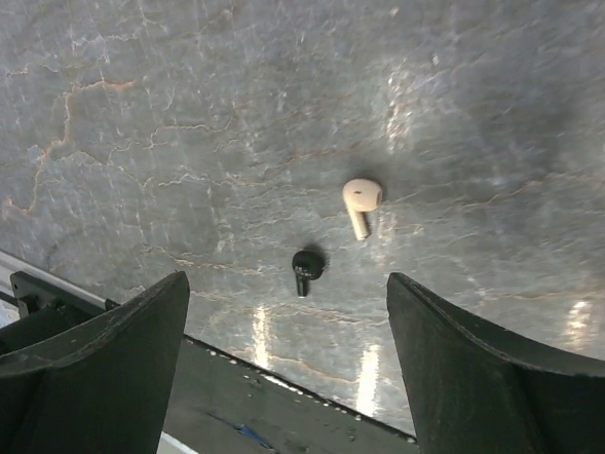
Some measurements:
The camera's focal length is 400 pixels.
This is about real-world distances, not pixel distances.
As the crow flies, the spot at pixel (516,131) to the spot at pixel (379,217) is 0.069 meters.
The straight-line distance between the spot at pixel (269,412) and the spot at pixel (198,249) is 0.126 meters.
The range from the camera to the spot at pixel (278,356) is 0.264 meters.
Subtracting the depth of the spot at pixel (516,131) from that of the spot at pixel (198,249) gives 0.111 meters.
